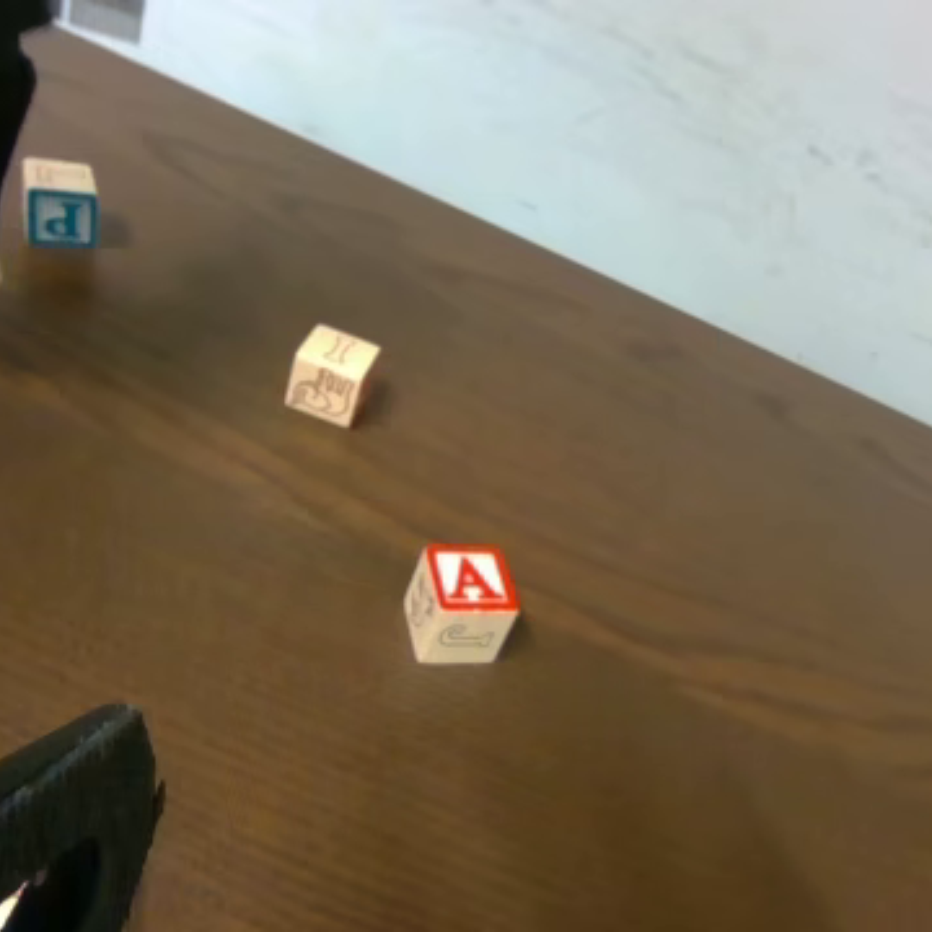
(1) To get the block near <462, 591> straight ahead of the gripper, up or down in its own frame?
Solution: Down
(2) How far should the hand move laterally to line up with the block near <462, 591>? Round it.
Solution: Left by 0.03 m
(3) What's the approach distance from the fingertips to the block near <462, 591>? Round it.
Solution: Around 0.17 m
